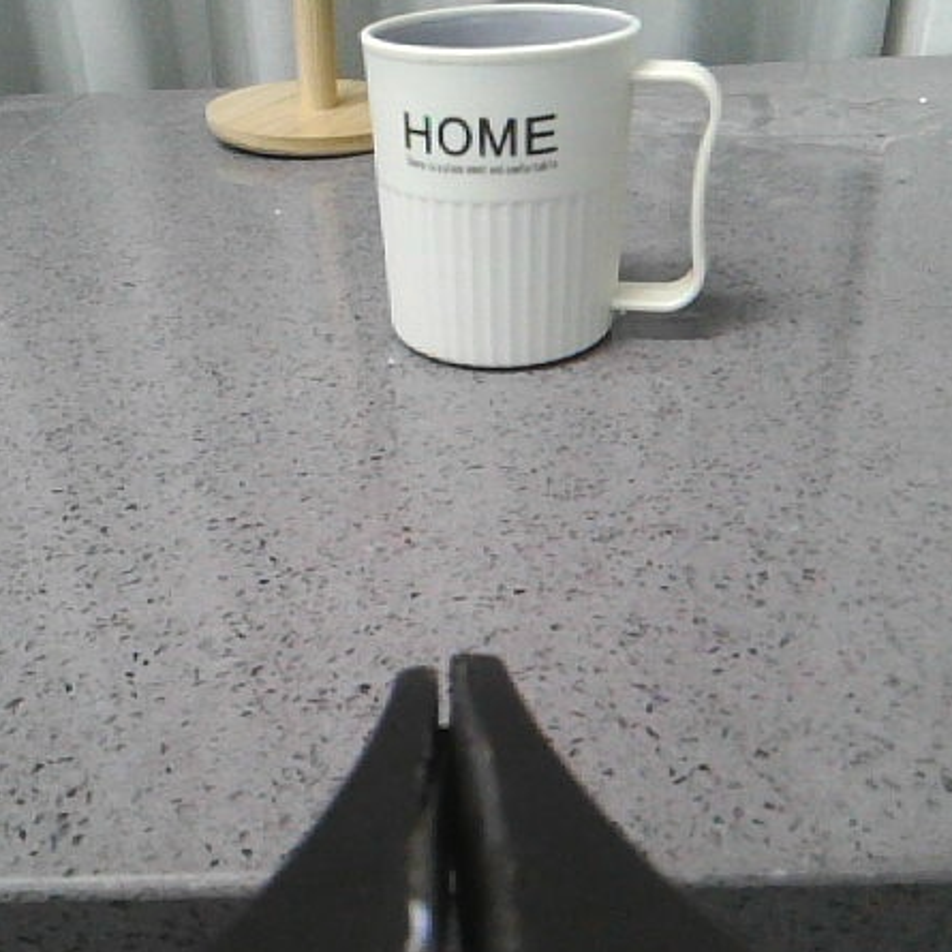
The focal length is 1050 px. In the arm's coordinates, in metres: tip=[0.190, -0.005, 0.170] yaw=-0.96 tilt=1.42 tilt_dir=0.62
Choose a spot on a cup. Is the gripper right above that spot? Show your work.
Cup: at (508, 178)
Where the gripper would land: below the picture
Gap right in the picture ≈ 0.019 m
Gap up in the picture ≈ 0.217 m
Picture right, in the arm's axes = (cos(yaw), sin(yaw)) = (cos(-0.96), sin(-0.96)) = (0.574, -0.819)
Picture up, in the arm's axes = (-sin(yaw), cos(yaw)) = (0.819, 0.574)
Move = gap right × picture right + gap up × picture up = 0.019 × (0.574, -0.819) + 0.217 × (0.819, 0.574) = (0.189, 0.109) m
Target = tip + move = (0.190, -0.005) + (0.189, 0.109) = (0.379, 0.104) m
Distance to move = √(0.189² + 0.109²) = 0.218 m
Lined up (within 0.02 m)? 0.218 ≥ 0.02, so no
